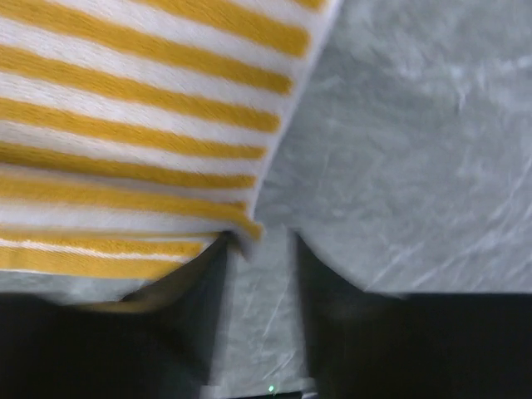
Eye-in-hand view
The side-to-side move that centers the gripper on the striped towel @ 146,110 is 4.5 centimetres left.
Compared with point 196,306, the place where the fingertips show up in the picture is higher.
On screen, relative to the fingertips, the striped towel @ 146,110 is higher.
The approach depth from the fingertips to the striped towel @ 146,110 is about 2.8 centimetres.
